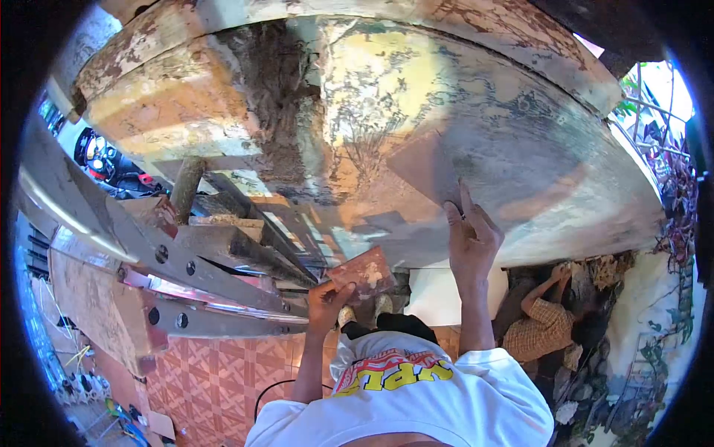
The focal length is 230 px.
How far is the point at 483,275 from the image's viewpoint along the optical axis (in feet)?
0.943

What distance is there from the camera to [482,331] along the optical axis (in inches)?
12.78

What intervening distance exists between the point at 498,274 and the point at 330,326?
4.771 ft

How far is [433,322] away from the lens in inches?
55.93

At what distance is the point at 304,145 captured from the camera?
0.303 m

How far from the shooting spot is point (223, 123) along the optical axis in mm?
213

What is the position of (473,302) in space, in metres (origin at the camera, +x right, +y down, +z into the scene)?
(0.163, 0.107, 0.303)

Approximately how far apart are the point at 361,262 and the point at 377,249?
0.118 ft

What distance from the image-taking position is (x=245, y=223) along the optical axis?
0.414 metres

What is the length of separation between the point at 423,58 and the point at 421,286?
5.033 feet

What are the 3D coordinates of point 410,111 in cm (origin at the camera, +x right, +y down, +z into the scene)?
(4.7, -12.3, 20.9)

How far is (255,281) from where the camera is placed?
40.2 cm

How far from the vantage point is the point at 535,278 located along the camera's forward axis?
62.38 inches

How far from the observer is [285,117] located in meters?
0.271

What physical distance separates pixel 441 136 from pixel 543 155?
17.5cm

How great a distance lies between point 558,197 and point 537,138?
258 mm

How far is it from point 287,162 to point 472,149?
27.3cm

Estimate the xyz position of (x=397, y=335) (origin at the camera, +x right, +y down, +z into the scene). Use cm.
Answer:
(9.4, 29.8, 59.9)
